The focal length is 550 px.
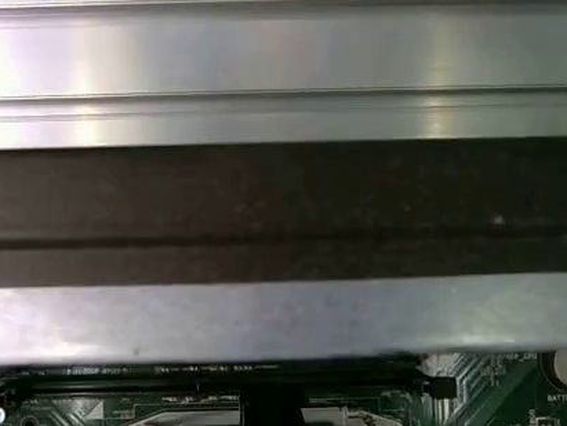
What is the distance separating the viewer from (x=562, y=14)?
23.5 cm

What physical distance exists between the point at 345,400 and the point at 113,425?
81 millimetres

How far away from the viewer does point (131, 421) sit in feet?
0.612

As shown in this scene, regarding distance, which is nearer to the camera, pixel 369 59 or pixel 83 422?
pixel 83 422

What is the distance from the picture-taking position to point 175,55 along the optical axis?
0.223m

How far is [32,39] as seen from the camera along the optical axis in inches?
8.60

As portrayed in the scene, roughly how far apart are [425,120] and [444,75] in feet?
0.067

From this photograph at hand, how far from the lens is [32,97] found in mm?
219

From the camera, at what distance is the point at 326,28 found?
22.8 centimetres

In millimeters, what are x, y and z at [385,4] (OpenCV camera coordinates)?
(43, -88, 231)

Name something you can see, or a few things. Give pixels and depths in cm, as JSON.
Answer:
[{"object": "case wall", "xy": [239, 65], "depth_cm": 22.4}]

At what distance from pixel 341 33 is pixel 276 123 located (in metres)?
0.046

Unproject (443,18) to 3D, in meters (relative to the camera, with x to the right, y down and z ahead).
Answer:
(0.067, -0.082, 0.232)

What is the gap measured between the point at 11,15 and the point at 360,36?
14.7 cm

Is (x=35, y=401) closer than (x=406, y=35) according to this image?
Yes

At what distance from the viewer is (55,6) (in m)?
0.220

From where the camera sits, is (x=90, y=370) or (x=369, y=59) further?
(x=369, y=59)

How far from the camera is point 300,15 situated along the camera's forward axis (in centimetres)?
22.7
